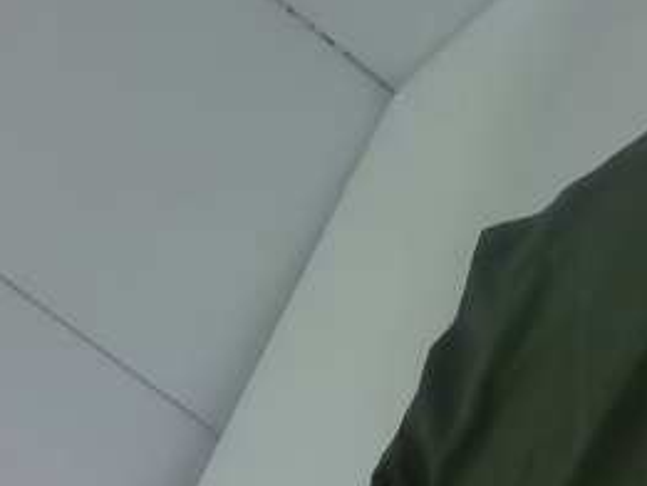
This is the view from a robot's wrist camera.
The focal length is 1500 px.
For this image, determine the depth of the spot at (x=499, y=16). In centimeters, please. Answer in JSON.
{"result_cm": 118.1}
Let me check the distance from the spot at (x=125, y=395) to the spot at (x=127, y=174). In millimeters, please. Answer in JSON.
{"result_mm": 178}
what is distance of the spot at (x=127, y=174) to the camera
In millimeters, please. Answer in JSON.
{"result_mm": 1163}
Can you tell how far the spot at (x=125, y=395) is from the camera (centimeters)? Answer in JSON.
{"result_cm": 110.0}
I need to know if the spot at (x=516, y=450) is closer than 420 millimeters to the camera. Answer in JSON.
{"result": false}
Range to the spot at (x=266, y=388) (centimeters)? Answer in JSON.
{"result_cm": 110.2}
